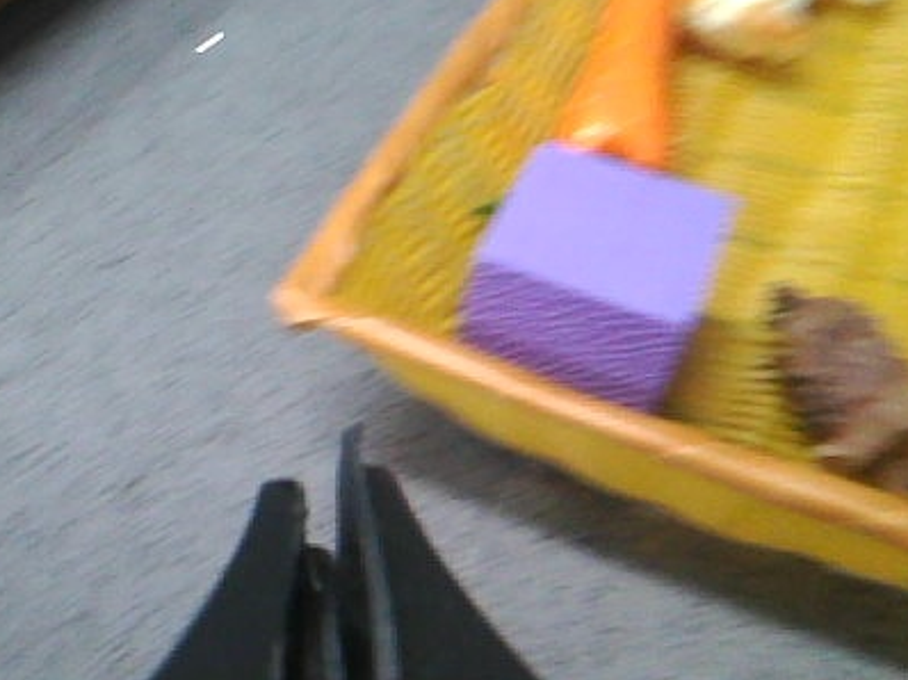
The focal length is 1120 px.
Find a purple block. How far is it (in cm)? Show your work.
Position in the image: (598, 252)
Edges: (484, 236), (701, 308)
Span in pixels = sqrt((701 - 484)^2 + (308 - 236)^2) = 229 px
Physical span: about 6.0 cm
Depth = focal length * physical span / span in pixels = 1120 * 6.0 / 229 = 29.3 cm
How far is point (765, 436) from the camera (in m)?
0.342
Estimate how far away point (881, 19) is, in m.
0.497
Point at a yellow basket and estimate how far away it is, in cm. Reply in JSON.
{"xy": [893, 195], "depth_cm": 42.6}
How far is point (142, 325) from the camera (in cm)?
39.7
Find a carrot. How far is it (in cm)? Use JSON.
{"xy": [614, 115], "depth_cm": 40.5}
